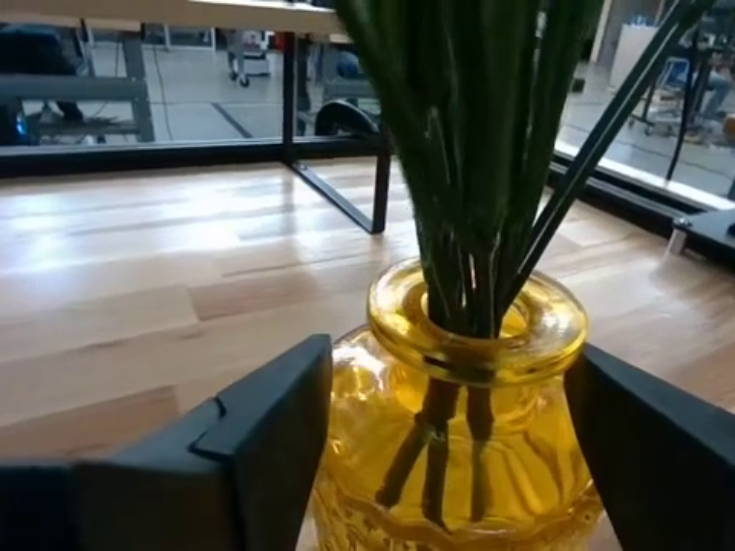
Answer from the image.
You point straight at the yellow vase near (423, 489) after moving 8 mm left and 11 mm down.
